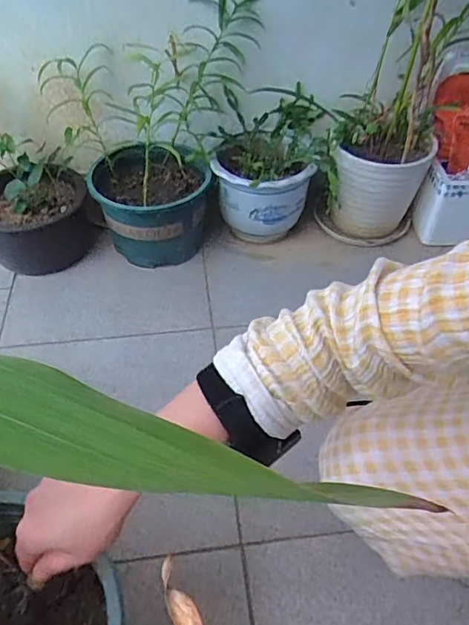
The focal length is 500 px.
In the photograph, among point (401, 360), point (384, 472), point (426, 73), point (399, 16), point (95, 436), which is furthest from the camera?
point (426, 73)

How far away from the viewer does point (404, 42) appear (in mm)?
868

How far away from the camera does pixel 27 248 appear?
0.984 meters

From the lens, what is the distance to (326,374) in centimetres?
35.6

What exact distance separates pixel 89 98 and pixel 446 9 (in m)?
0.645

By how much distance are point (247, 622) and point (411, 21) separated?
934 millimetres

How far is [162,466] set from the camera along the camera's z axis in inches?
7.36

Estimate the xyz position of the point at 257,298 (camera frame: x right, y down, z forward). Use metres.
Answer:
(0.049, -0.029, 1.038)

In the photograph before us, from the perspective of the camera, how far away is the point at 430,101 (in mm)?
962

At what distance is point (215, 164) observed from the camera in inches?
40.65

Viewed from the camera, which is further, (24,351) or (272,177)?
(272,177)

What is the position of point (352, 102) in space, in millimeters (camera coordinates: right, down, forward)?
(242, -431, 1027)

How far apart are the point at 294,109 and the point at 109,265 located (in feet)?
1.683

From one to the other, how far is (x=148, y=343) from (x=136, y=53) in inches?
20.35

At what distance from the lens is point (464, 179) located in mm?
981

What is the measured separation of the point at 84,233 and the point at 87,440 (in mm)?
986

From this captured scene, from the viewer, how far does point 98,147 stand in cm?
101.1

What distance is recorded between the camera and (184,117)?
1001 mm

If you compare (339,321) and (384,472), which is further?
(384,472)

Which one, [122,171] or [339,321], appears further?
[122,171]

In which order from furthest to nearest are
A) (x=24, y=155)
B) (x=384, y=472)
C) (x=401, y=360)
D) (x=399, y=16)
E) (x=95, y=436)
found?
(x=24, y=155), (x=399, y=16), (x=384, y=472), (x=401, y=360), (x=95, y=436)

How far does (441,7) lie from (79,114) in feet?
2.275

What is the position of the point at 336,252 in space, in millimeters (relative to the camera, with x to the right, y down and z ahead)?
(227, -133, 1113)
